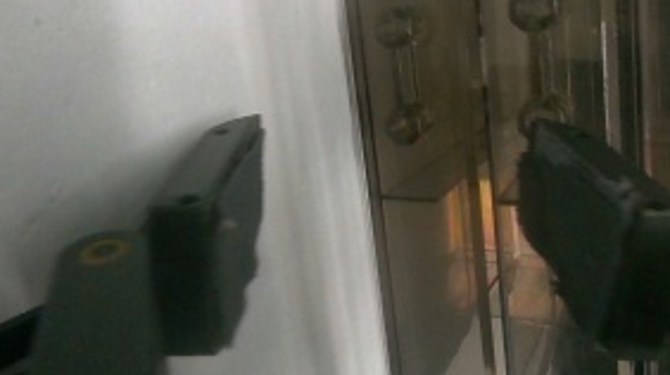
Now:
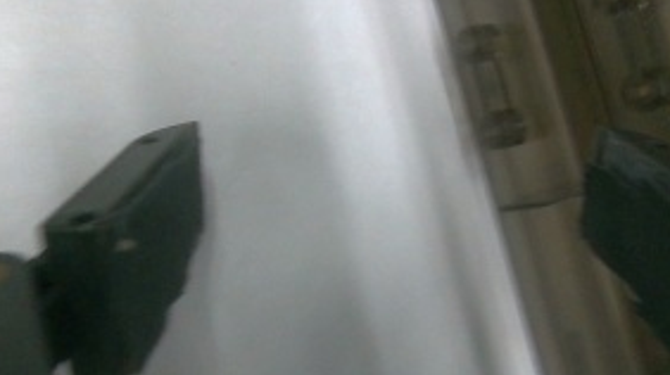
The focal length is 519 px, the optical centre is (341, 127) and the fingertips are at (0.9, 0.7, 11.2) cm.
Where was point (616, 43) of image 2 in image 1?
[524, 64]
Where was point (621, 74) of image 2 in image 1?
[519, 98]
